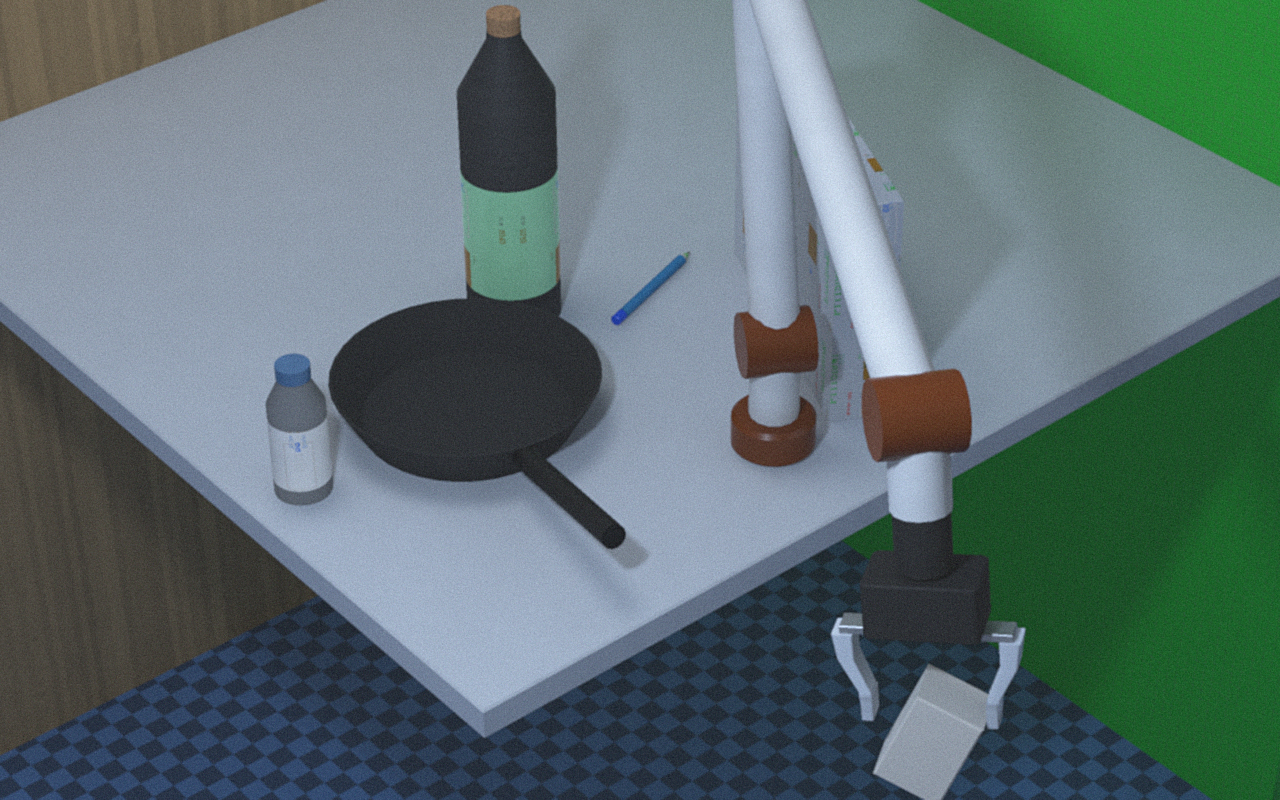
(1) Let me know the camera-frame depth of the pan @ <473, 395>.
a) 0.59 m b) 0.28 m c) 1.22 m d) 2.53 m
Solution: d
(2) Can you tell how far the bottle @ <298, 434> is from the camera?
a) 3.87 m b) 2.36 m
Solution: b
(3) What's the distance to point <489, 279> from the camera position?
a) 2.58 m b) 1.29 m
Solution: a
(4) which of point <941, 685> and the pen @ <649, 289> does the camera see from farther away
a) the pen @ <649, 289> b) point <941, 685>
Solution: a
